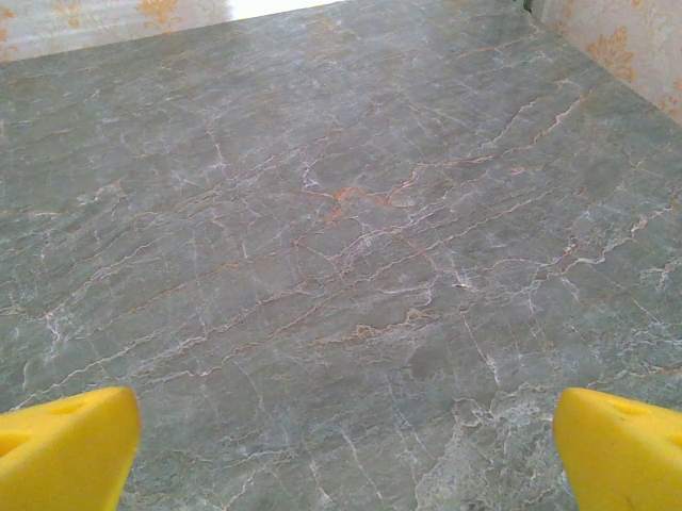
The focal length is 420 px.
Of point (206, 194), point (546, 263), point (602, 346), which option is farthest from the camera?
point (206, 194)

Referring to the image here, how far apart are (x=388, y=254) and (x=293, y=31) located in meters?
0.263

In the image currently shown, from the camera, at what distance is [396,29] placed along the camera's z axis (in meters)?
0.355

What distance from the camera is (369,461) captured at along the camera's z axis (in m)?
0.145

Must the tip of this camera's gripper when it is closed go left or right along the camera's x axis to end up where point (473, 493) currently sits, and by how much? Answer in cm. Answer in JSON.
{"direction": "right", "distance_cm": 4.2}

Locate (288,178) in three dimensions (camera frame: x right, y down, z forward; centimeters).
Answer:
(-3.3, -4.3, 24.2)

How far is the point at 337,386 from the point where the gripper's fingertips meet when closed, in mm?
72

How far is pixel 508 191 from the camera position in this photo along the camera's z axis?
224 mm

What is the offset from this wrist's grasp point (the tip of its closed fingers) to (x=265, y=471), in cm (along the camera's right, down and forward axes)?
(-2.8, 4.2, 5.2)

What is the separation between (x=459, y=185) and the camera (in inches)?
9.02

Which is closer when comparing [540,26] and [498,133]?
[498,133]

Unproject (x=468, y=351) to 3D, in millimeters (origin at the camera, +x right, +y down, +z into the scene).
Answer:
(50, 40, 168)

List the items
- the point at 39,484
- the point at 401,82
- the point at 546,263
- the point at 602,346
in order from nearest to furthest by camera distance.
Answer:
1. the point at 39,484
2. the point at 602,346
3. the point at 546,263
4. the point at 401,82

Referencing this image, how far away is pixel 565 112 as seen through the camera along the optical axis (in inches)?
10.45

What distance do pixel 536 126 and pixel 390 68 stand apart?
4.65 inches

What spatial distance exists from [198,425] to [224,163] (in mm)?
156

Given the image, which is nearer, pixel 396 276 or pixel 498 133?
pixel 396 276

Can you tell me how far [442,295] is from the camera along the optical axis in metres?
0.186

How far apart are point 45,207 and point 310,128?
0.165 metres

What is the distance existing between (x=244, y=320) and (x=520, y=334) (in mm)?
118

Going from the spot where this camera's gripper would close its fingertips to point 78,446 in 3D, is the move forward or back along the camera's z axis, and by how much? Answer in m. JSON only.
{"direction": "back", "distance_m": 0.019}

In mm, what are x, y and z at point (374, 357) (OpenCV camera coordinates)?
(12, 43, 170)

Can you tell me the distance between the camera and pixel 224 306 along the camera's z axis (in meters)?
0.190

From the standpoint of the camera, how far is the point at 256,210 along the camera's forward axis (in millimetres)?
227

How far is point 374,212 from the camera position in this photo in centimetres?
22.0

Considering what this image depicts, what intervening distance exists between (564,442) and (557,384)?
2.98 inches

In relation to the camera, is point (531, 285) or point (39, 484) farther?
point (531, 285)
